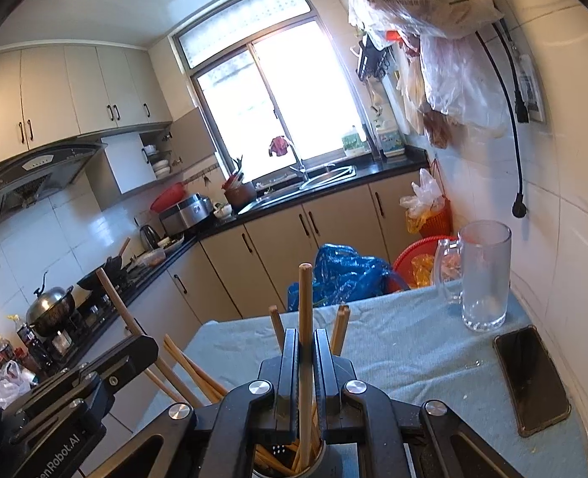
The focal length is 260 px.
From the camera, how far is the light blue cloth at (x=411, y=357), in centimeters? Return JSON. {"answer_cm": 31.9}
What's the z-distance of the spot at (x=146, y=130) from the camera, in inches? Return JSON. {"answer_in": 64.5}
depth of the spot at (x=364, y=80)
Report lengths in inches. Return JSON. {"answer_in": 55.9}
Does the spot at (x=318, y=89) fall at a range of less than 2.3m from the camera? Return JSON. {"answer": true}
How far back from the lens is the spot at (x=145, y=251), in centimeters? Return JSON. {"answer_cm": 167.3}
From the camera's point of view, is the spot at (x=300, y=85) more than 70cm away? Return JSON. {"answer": true}
